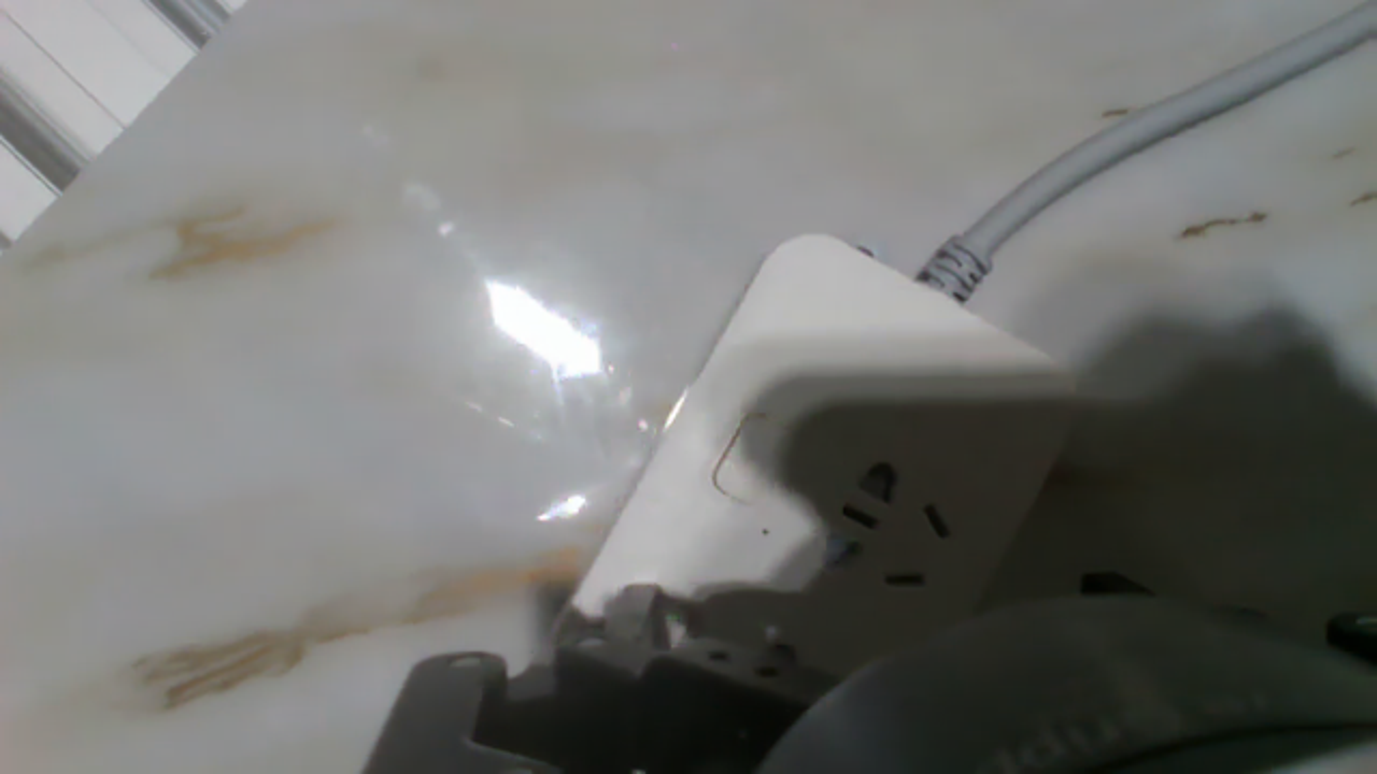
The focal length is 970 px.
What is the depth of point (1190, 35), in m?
0.228
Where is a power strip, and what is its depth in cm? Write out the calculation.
Pixel: (833, 495)
Opposite edges: (678, 409), (988, 577)
Size in pixels = sqrt((988 - 678)**2 + (577 - 409)**2) = 353 px
True size ~ 7.3 cm
Depth = focal length * true size / size in pixels = 970 * 7.3 / 353 = 20.1 cm
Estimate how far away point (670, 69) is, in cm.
22.2
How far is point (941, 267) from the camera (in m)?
0.217
